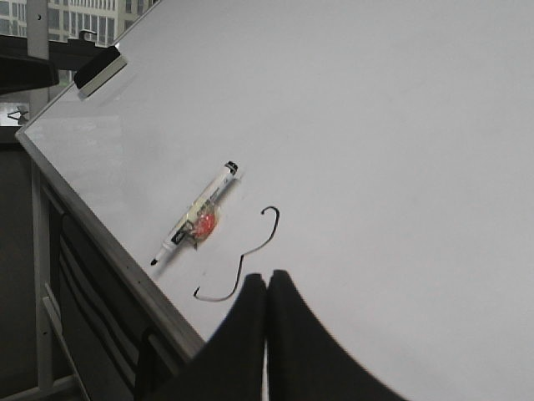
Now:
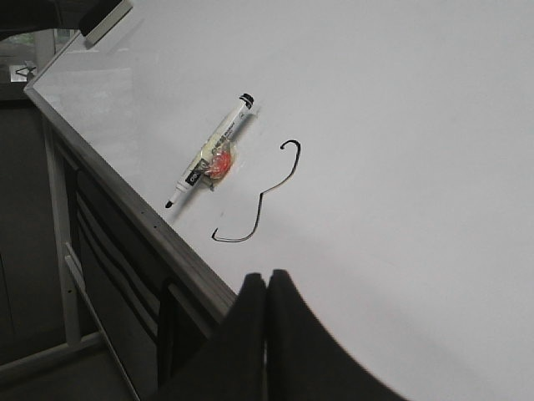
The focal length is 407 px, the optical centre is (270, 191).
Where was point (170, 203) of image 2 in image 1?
[155, 261]
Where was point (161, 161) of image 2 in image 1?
[148, 217]
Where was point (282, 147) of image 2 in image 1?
[262, 212]
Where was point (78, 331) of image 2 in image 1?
[50, 374]
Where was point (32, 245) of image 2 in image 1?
[10, 285]
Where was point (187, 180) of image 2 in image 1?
[172, 240]
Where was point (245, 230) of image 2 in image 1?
[226, 290]
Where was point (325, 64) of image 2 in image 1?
[302, 138]
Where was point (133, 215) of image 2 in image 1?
[118, 268]
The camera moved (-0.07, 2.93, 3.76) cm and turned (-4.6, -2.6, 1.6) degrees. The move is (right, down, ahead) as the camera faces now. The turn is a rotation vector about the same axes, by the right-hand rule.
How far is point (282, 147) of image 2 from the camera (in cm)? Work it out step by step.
In image 1: (262, 212)
Lens distortion: small
With the camera's turn undone = (262, 212) rotated by (4.6, 2.6, -1.6) degrees = (281, 179)
Disparity in y = 179 − 147 = 32 px
Pixels from centre = 179 − 191 = -12 px
Depth = (focal length × move down − pixels from centre × move ahead) / disparity = (407 × 2.93 − (-12) × 3.76) / 32 = (1192.51 − (-45.12)) / 32 = 1237.63 / 32 = 38.7 cm
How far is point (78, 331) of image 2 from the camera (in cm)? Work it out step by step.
In image 1: (50, 374)
Lens distortion: small
With the camera's turn undone = (50, 374) rotated by (4.6, 2.6, -1.6) degrees = (84, 338)
Disparity in y = 338 − 331 = 7 px, too small to triangulate
Depth ≈ 101.9 cm
